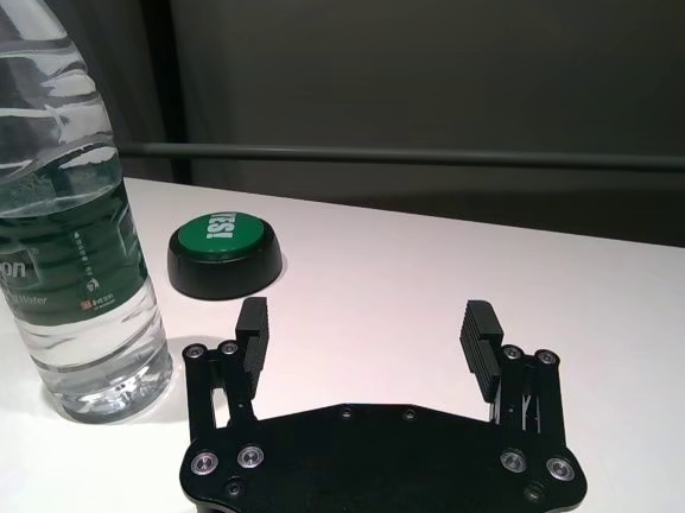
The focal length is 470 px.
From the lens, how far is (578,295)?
0.348m

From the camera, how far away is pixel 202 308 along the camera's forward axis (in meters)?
0.333

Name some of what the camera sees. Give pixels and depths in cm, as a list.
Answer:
- obstacle (54, 202): 16.9 cm
- green push button (226, 253): 32.1 cm

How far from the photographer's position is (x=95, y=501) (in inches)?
8.31

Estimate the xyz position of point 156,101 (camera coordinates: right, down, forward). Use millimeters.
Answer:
(-391, -325, 968)

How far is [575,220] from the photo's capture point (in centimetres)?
90.0

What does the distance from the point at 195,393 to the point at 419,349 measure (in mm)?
194

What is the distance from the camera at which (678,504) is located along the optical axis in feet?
0.703

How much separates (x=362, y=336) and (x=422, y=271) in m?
0.091

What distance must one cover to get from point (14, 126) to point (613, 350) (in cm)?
33.4

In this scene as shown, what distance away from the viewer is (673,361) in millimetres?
290

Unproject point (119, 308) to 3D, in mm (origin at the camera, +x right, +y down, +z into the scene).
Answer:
(-98, 23, 204)

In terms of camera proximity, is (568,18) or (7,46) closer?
(7,46)

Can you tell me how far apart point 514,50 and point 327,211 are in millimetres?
530

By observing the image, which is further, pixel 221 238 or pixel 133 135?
pixel 133 135

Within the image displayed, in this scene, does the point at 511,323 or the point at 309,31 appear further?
the point at 309,31

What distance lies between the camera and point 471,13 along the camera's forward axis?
76.1 centimetres

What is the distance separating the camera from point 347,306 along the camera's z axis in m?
0.338
